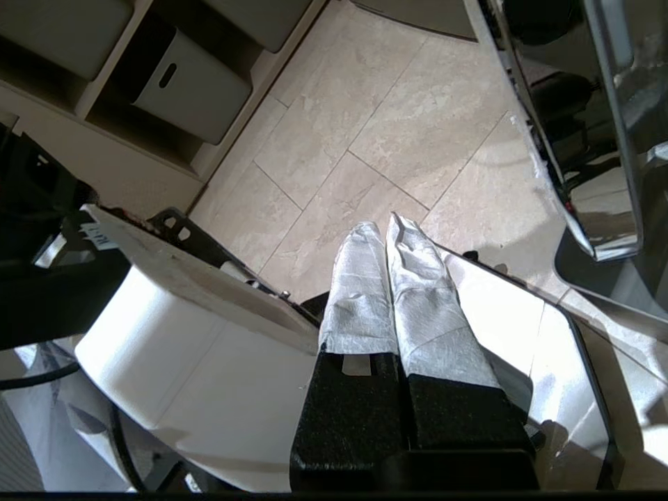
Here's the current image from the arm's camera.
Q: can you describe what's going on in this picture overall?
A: a gripper with two black jaws points down towards a beige tiled floor. there's a shelf unit holding grey bins at the upper left, and a shiny, reflective object on the right. a white, rounded part with some black hardware and cables sits to the left of the gripper.
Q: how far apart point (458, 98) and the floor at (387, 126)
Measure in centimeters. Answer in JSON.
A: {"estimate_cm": 19.4}
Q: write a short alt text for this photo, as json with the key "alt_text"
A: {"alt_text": "view from above of a gripper pointing down at a tiled floor, with a storage unit nearby"}
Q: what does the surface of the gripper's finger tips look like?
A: they're wrapped in wrinkled, silvery-grey material that looks like tape.
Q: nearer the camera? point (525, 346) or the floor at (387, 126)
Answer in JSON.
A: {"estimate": "point (525, 346)"}
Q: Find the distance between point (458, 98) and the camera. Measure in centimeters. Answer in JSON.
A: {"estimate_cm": 103.7}
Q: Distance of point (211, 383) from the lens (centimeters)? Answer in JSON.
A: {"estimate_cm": 26.9}
